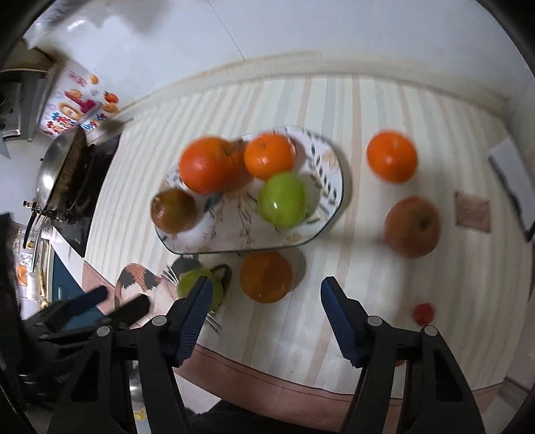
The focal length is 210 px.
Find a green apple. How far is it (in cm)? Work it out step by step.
Position in the image: (283, 201)
Opposite edges: (271, 223), (297, 177)
Span in the image = √((297 − 271)² + (223 − 177)²) = 53 px
Real span ≈ 5.5 cm
Depth = focal length × real span / span in the image = 210 × 5.5 / 53 = 21.8 cm
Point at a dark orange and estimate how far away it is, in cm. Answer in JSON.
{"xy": [266, 277], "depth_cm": 19.3}
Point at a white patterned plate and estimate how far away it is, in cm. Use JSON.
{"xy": [229, 225], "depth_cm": 26.9}
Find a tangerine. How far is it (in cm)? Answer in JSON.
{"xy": [393, 157], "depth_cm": 18.1}
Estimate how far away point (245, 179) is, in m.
0.28
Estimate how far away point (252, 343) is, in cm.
22.9
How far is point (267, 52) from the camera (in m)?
0.27
